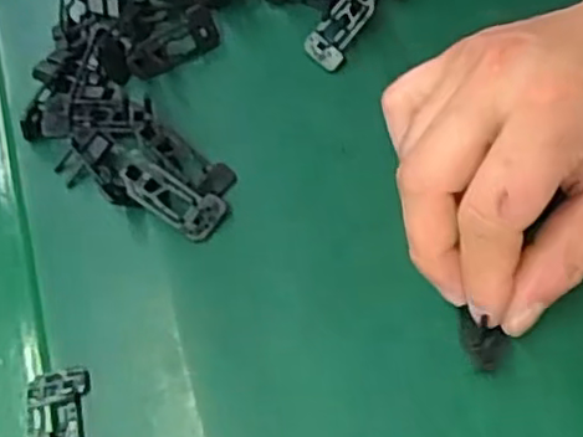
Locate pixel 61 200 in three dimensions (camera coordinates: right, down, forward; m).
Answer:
(-0.095, -0.008, 0.357)

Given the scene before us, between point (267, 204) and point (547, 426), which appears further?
point (267, 204)

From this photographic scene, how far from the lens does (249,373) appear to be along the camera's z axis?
315 millimetres

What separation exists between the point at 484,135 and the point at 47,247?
18.9 cm

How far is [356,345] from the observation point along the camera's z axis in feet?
1.027

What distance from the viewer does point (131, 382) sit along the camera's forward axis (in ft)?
1.052

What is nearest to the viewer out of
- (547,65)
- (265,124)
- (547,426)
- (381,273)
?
(547,65)

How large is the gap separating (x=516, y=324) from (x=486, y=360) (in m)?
0.018

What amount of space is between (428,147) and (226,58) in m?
0.137

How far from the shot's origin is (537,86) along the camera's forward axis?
0.261 metres

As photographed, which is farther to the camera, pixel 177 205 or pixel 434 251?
pixel 177 205

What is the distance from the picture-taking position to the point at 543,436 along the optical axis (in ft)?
0.962

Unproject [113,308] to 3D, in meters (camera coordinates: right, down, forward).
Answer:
(-0.069, 0.035, 0.336)

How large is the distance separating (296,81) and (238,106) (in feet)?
0.095

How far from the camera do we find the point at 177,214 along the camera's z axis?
0.339 meters

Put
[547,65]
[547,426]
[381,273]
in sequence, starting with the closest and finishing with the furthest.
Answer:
[547,65]
[547,426]
[381,273]

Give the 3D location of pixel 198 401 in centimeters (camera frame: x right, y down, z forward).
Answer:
(-3.3, 6.8, 31.3)

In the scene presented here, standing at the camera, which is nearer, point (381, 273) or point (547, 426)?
point (547, 426)

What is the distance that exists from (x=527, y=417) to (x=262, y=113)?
0.566 ft

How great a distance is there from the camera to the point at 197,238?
34.0 cm

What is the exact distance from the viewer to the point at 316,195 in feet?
1.131

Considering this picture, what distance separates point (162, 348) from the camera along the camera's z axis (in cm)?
32.4

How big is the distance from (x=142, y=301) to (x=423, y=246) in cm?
11.7
